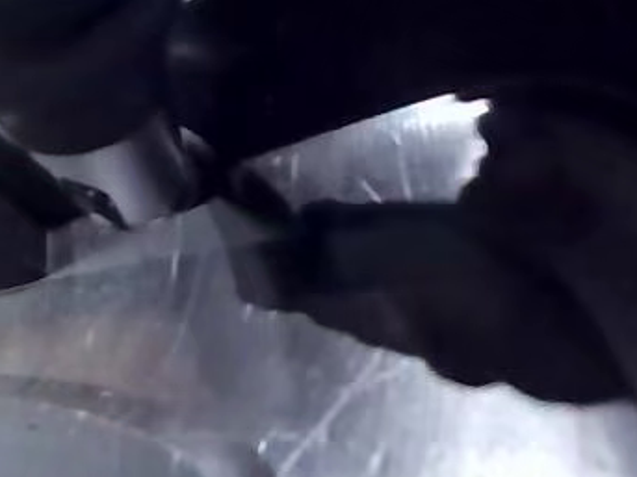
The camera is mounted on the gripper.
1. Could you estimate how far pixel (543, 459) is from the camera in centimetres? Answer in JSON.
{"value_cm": 8.0}
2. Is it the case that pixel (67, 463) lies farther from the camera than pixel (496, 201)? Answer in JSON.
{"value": true}
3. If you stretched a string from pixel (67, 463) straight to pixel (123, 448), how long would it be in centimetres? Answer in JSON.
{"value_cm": 1.5}
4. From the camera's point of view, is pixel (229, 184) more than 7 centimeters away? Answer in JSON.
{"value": true}
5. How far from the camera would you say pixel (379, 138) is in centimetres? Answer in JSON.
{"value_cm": 11.5}
